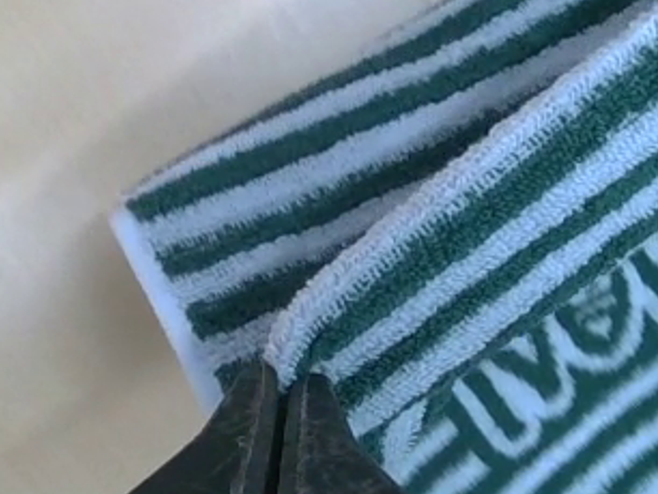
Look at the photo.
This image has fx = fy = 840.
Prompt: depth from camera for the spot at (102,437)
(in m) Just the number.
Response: 0.224

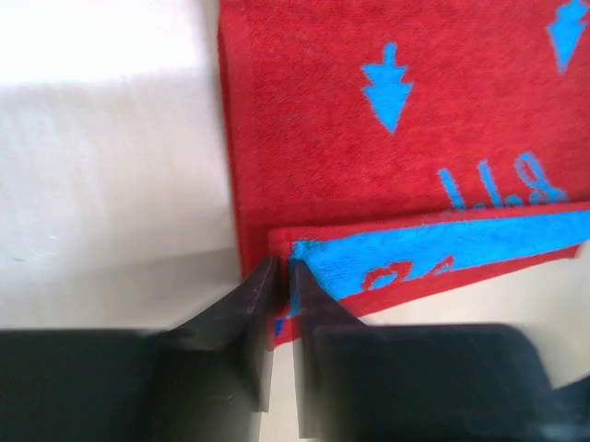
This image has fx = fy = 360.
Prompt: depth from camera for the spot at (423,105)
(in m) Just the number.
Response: 0.173

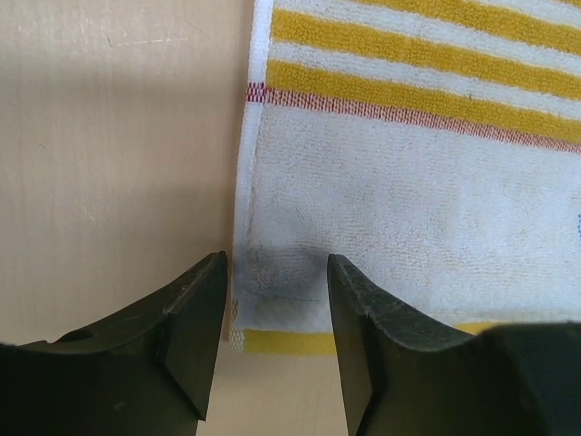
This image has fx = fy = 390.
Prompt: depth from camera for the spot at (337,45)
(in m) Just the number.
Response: 0.134

